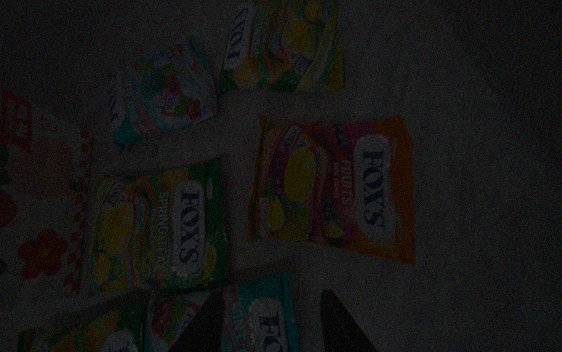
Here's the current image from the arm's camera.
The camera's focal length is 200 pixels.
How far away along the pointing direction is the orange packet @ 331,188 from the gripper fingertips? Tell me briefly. Still 11.6 centimetres.
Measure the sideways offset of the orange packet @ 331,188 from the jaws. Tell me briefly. Roughly 6.4 centimetres to the right.
